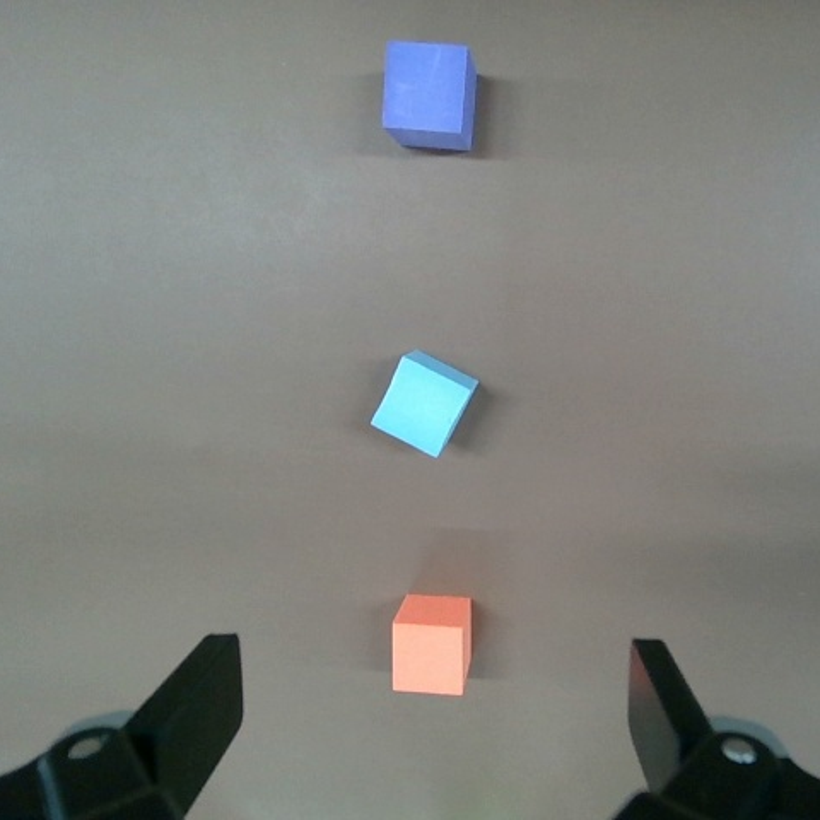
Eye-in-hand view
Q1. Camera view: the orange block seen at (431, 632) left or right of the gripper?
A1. left

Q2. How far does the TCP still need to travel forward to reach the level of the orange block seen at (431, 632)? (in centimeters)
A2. 37.0 centimeters

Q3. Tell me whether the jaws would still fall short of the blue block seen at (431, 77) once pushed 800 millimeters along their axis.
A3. no

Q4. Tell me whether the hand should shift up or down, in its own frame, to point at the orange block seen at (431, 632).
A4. down

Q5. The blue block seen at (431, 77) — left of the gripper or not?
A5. yes

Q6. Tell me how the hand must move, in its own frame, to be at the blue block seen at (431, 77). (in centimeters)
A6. left 2.5 centimeters / up 26.3 centimeters / forward 34.3 centimeters

